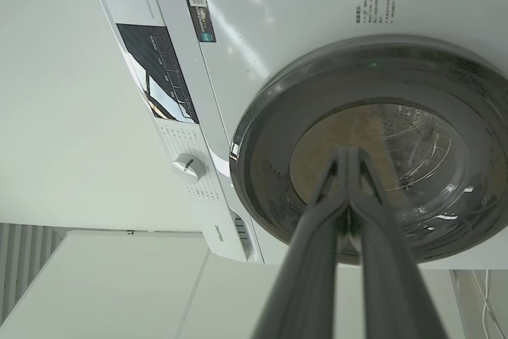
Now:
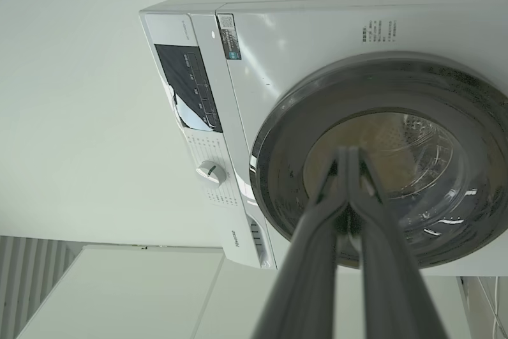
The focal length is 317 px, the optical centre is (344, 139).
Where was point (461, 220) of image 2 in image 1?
[458, 216]
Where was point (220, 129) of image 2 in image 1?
[196, 120]
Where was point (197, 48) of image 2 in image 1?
[164, 28]
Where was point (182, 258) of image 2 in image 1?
[171, 243]
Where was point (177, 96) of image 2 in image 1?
[150, 80]
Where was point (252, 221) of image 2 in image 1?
[236, 216]
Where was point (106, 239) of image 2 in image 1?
[91, 224]
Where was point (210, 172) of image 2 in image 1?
[187, 165]
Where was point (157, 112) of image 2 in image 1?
[137, 94]
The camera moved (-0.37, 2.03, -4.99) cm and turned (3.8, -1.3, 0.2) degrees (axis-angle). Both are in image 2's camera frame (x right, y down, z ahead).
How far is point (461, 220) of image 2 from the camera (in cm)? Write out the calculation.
Match in image 1: (458, 216)
Lens distortion: small
Without the rotation = (458, 216) rotated by (-3.8, 1.3, -0.2) degrees = (469, 239)
Disparity in y = 239 - 220 = 19 px
Pixels from centre = 239 - 139 = 100 px
Depth = (focal length * move down - pixels from centre * move ahead) / disparity = (317 * 2.03 - 100 * (-4.99)) / 19 = (643.51 - (-499)) / 19 = 1142.51 / 19 = 60.1 cm
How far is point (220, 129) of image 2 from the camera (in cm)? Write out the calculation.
Match in image 1: (196, 120)
Lens distortion: small
Without the rotation = (196, 120) rotated by (-3.8, 1.3, -0.2) degrees = (205, 142)
Disparity in x = 205 - 220 = -15 px
Pixels from centre = 205 - 344 = -139 px
Depth = (focal length * move right - pixels from centre * move ahead) / disparity = (317 * (-0.37) - (-139) * (-4.99)) / (-15) = (-117.29 - 693.61) / (-15) = -810.9 / (-15) = 54.1 cm
